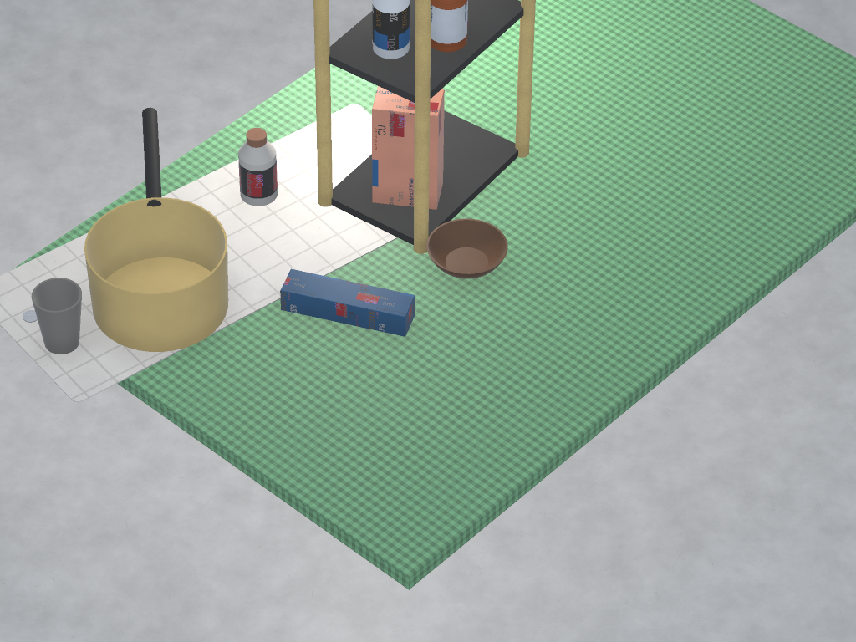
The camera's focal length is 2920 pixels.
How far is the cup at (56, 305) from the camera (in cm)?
405.8
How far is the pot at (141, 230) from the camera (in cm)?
412.8
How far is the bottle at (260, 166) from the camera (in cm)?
426.2
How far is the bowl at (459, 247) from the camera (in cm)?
421.8
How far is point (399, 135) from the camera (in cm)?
421.1
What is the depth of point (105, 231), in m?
4.150
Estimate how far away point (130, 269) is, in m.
4.216
